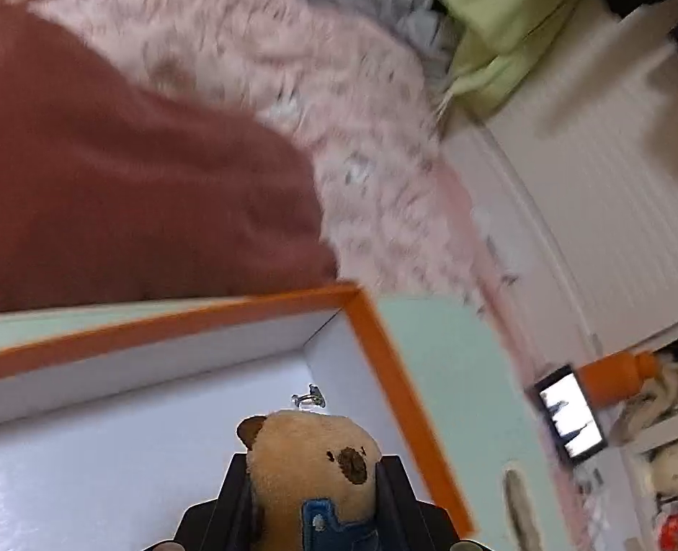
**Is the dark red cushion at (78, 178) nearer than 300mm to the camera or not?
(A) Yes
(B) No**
A

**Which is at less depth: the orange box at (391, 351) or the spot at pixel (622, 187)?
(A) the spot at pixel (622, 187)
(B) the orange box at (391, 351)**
B

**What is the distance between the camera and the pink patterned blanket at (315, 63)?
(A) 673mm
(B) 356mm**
A

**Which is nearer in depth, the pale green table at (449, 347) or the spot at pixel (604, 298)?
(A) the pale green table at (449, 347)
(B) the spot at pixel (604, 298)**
A

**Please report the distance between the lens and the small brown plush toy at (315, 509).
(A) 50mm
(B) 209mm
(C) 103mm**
C

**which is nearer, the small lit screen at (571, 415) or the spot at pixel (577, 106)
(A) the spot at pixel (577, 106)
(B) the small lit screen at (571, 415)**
B

